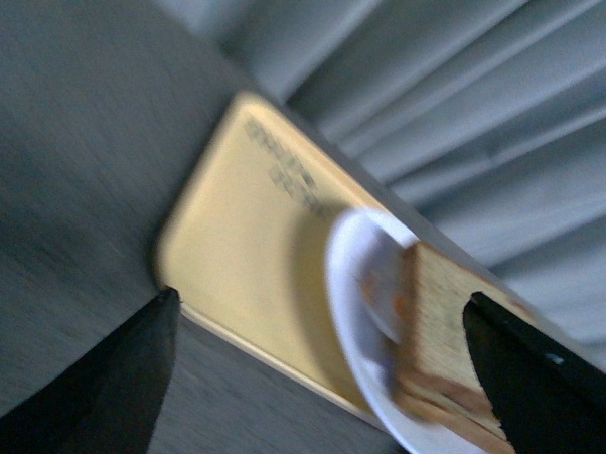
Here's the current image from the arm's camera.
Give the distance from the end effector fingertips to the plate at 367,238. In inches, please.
The gap between the jaw tips and the plate is about 10.5 inches.
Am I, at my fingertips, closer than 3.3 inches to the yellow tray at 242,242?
no
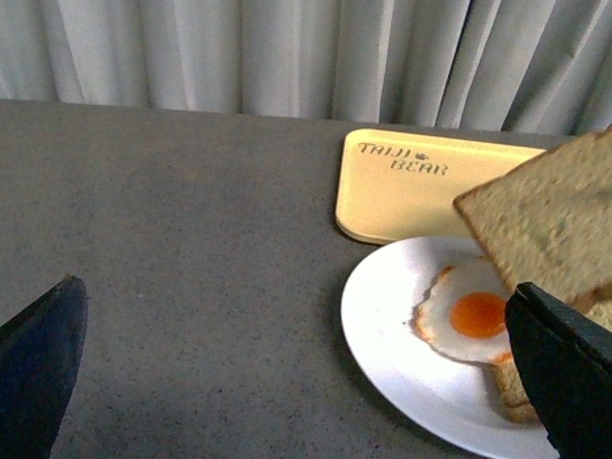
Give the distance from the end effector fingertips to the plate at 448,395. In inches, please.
The gap between the jaw tips and the plate at 448,395 is about 12.2 inches.
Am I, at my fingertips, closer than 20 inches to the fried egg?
yes
